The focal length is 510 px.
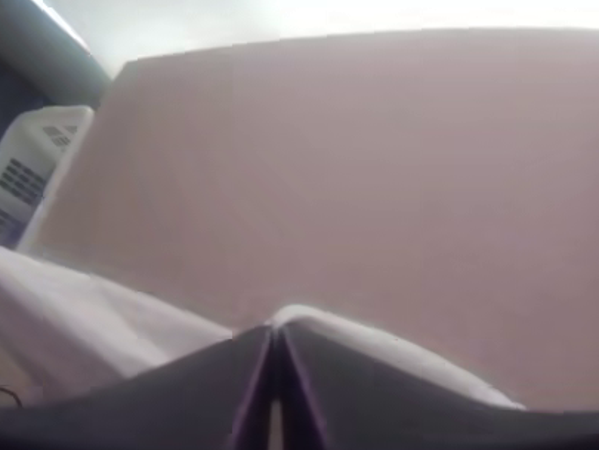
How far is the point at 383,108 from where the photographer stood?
0.547 metres

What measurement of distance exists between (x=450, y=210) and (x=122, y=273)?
1.398ft

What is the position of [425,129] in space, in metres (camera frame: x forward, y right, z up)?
(0.508, 0.130, 0.098)

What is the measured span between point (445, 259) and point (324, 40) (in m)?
0.363

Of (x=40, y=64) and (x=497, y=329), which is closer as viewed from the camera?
(x=497, y=329)

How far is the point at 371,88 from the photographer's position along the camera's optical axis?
56.9 cm

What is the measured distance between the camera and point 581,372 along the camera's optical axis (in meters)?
0.337

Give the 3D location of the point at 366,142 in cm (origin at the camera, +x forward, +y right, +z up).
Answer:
(53.8, 7.2, 8.8)

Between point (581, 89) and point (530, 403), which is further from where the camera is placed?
point (581, 89)

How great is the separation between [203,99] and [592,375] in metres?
0.616

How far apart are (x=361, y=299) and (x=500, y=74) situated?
0.274 meters

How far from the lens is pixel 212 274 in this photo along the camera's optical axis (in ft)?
1.853

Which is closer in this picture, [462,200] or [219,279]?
[462,200]

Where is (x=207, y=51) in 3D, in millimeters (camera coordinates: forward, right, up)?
(786, -149, 283)

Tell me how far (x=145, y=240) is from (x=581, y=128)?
0.534 m

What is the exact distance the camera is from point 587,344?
343 millimetres

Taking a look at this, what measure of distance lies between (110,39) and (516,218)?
1057 mm

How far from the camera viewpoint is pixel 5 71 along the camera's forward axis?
1.523 meters

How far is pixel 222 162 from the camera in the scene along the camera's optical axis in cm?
64.0

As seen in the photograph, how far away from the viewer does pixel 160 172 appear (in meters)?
0.698

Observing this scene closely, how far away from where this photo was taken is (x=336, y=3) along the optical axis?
29.55 inches

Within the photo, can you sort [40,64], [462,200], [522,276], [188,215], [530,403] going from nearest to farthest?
[530,403], [522,276], [462,200], [188,215], [40,64]

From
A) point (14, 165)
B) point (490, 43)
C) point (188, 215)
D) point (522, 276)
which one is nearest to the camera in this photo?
point (522, 276)
